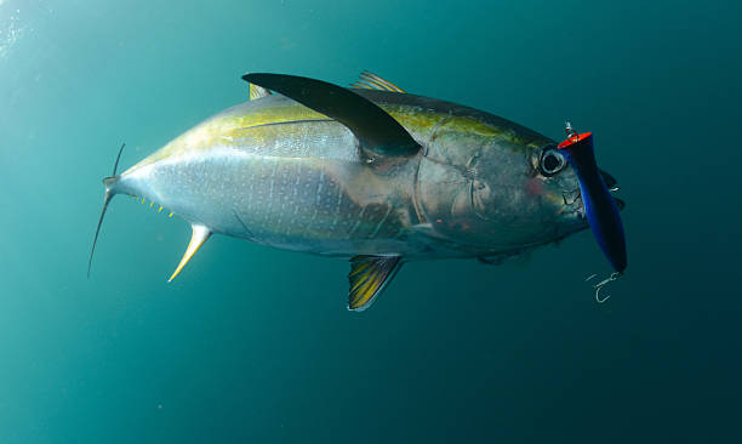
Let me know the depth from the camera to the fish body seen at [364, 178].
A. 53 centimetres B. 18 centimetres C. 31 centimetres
A
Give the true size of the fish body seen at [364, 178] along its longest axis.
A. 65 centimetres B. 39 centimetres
A
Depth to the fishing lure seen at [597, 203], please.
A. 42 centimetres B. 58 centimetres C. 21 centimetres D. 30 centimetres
A
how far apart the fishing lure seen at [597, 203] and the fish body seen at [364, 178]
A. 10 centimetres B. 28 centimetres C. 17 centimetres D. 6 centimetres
B
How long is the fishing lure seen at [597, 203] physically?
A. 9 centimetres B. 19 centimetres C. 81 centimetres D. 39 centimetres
B
